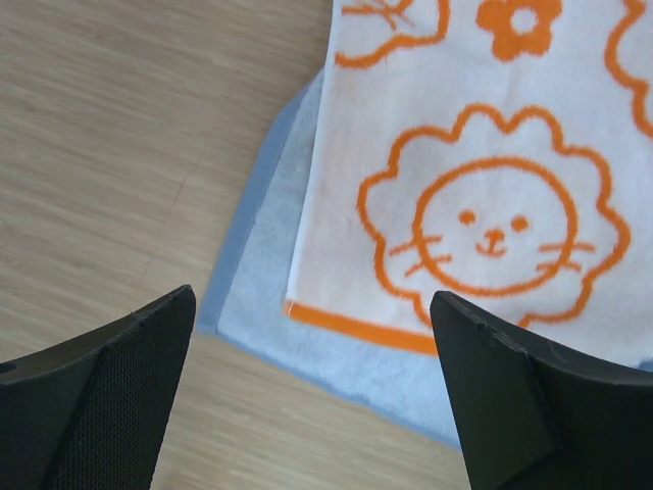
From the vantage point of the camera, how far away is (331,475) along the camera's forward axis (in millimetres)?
318

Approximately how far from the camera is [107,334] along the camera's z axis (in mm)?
95

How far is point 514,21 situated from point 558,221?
13.0cm

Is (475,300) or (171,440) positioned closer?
(475,300)

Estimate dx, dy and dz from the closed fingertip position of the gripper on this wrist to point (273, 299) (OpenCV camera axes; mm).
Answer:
(-36, 20, 146)

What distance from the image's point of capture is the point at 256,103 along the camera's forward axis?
270 millimetres

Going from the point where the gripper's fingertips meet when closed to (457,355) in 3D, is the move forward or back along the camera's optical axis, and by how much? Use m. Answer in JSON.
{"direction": "back", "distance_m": 0.027}

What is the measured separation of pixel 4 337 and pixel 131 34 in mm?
256

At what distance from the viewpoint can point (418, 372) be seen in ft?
0.969

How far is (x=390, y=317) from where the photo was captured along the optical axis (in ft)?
0.949

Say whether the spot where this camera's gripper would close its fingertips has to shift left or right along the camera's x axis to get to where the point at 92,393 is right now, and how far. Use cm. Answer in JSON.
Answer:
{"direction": "left", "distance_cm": 4.3}

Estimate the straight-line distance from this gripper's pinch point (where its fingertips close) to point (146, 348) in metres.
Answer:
0.064

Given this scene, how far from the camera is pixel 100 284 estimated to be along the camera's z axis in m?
0.303

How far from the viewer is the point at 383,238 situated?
27.9 cm

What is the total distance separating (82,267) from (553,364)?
322 mm

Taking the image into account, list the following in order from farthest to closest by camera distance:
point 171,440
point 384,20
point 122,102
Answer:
point 171,440, point 122,102, point 384,20

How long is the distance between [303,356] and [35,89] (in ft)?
0.890

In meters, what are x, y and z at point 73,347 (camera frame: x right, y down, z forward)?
(-0.056, 0.022, 0.088)

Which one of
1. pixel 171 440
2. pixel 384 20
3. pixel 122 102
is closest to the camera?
pixel 384 20

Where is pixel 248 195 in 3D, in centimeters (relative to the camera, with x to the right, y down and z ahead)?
(-5.5, -3.6, 28.0)

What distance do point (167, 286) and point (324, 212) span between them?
0.430ft

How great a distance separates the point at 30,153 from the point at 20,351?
0.519ft

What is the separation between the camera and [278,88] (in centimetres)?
26.7

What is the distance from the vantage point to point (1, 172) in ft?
0.963

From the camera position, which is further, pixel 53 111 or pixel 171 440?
pixel 171 440

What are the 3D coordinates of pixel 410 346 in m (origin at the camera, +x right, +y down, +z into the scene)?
(0.061, 0.072, 0.292)
